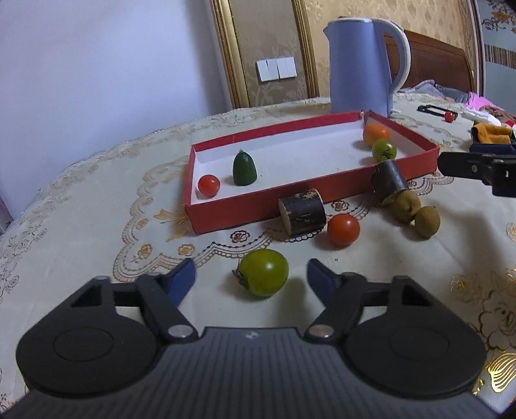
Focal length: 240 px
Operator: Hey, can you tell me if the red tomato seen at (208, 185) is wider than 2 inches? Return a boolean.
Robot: False
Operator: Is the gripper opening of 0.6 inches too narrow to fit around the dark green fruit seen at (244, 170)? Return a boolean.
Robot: True
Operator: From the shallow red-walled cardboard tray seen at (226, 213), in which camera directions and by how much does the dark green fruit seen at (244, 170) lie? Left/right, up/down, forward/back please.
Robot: 0.6 inches right; 1.9 inches up; 2.5 inches forward
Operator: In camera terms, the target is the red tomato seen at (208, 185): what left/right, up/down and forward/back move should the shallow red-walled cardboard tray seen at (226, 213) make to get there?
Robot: 1.0 inches left; 1.2 inches up; 2.1 inches forward
